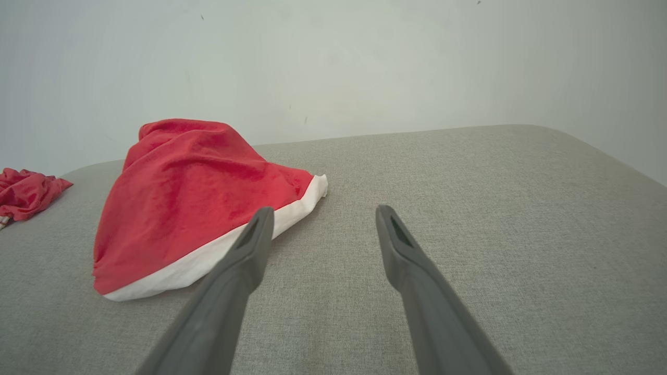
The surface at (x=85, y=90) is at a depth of 65.0 centimeters.
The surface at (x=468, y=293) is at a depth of 18.6 centimeters.
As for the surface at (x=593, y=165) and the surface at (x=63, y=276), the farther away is the surface at (x=593, y=165).
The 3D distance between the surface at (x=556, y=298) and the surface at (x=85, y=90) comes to 102.6 centimeters.
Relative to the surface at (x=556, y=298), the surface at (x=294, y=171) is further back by 10.7 centimeters.
